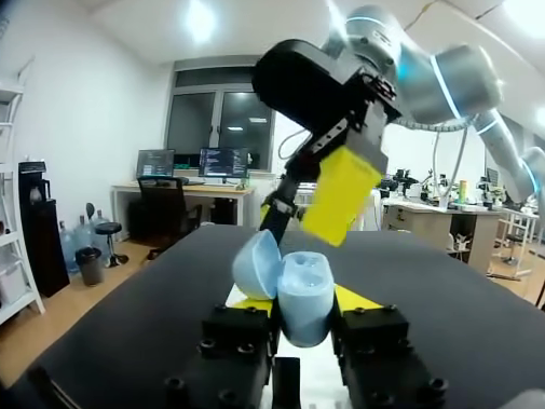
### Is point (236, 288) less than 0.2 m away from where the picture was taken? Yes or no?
No.

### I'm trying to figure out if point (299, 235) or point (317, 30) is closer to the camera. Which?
point (299, 235)

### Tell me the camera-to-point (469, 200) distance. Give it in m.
1.45

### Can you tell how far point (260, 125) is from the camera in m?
2.85

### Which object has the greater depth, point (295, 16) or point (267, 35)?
point (267, 35)

